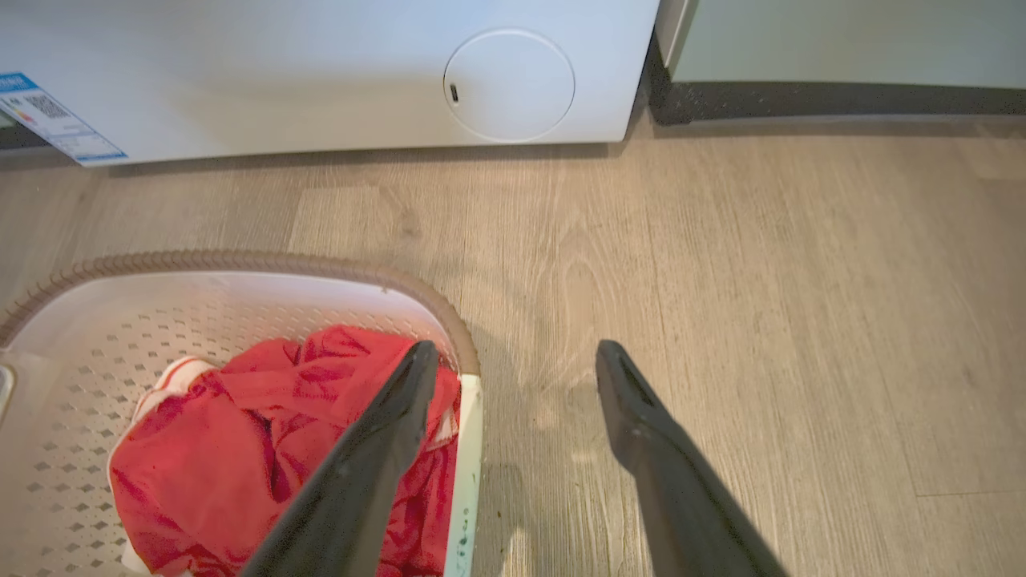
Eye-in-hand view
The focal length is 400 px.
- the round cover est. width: 11.0 cm
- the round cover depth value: 33.5 cm
